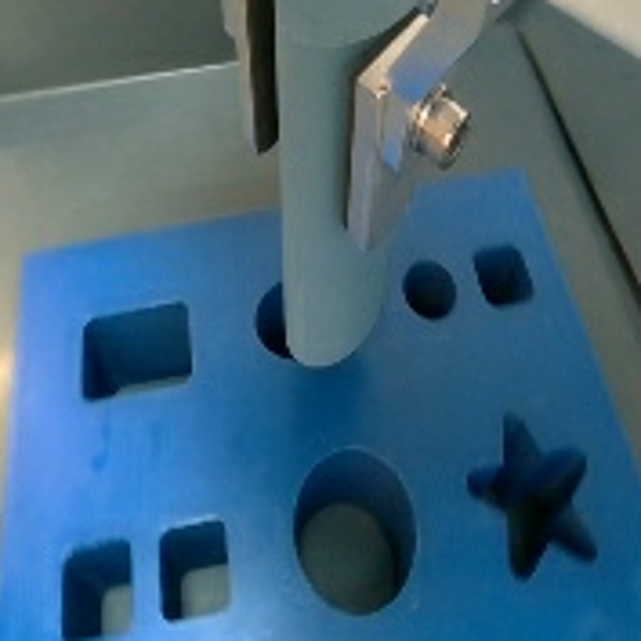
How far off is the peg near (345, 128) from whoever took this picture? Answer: 13.1 cm
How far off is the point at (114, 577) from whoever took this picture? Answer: 21.5 cm
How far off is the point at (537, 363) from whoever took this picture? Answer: 22.9 cm
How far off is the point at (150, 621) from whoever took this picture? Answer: 18.5 cm
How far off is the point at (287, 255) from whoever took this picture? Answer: 17.1 cm
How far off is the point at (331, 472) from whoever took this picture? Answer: 22.2 cm
